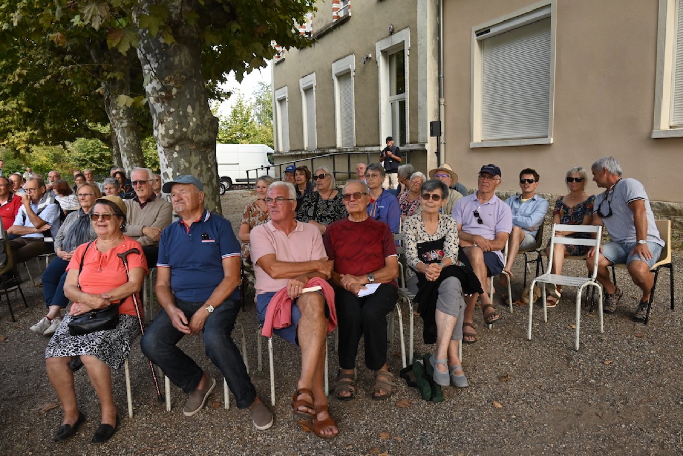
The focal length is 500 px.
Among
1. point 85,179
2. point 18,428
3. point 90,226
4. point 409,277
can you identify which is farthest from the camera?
point 85,179

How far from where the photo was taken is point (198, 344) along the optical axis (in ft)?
14.8

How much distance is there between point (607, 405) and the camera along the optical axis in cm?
319

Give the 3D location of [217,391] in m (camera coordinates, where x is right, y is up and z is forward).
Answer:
(-0.91, -1.19, 3.62)

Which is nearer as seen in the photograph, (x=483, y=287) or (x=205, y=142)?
(x=483, y=287)

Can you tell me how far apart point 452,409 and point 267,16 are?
16.3 ft

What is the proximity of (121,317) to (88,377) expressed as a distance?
35.9 inches

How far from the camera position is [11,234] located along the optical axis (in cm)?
675

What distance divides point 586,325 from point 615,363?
808mm

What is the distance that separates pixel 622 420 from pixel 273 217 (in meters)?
2.65

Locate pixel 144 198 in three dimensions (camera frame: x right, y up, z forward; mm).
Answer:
(-2086, 315, 5250)

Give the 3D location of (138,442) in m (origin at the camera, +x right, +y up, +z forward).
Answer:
(-1.24, -1.31, 3.02)

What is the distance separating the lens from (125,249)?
3545mm

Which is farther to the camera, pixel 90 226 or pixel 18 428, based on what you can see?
pixel 90 226

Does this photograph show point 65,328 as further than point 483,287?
No

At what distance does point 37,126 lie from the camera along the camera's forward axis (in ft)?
56.1

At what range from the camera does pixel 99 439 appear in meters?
3.01

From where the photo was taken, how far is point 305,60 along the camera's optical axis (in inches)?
696

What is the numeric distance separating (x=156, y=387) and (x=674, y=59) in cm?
782

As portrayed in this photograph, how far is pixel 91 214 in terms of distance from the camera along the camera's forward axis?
3.53 m

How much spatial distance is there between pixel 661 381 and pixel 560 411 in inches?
35.7

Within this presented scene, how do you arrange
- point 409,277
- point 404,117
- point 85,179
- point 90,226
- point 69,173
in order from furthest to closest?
point 69,173 → point 404,117 → point 85,179 → point 90,226 → point 409,277

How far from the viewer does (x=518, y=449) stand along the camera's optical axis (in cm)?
279
